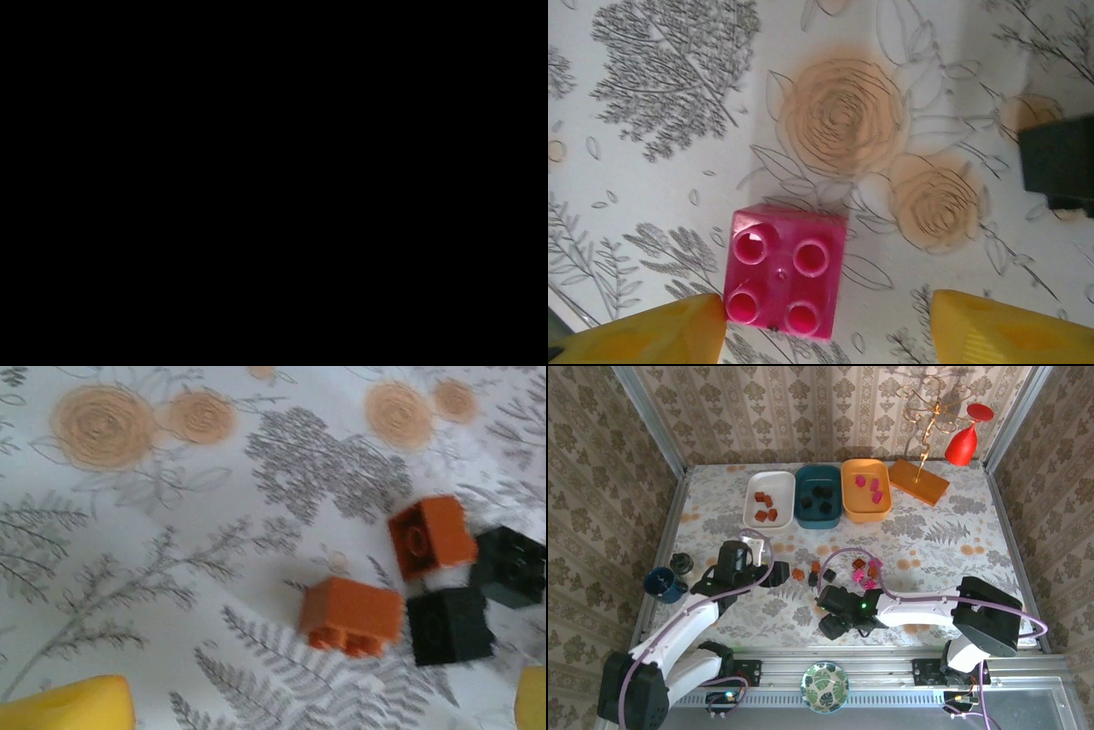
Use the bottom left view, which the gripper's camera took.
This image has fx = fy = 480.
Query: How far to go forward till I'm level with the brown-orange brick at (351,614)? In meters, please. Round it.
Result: 0.08 m
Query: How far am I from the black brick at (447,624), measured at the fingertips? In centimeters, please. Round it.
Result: 12 cm
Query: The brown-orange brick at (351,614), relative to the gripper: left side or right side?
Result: Right
